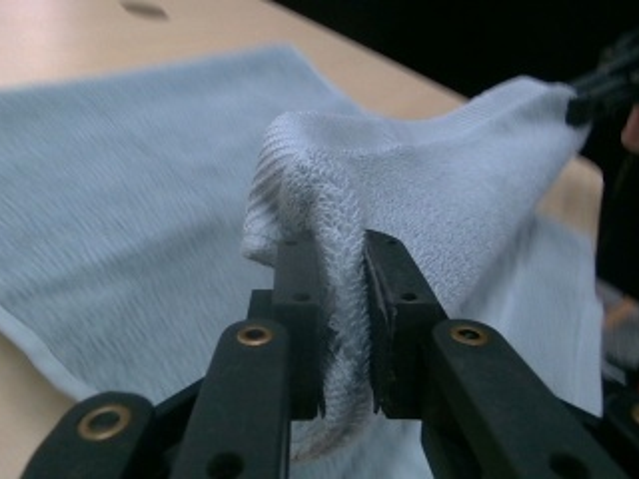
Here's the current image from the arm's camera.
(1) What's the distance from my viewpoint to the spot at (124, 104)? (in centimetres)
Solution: 32.7 cm from the camera.
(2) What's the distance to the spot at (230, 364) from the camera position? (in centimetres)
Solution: Depth: 6.4 cm.
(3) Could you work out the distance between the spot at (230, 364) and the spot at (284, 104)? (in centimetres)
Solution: My estimate is 38.2 cm.
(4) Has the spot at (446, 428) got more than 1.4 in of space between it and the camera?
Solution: yep
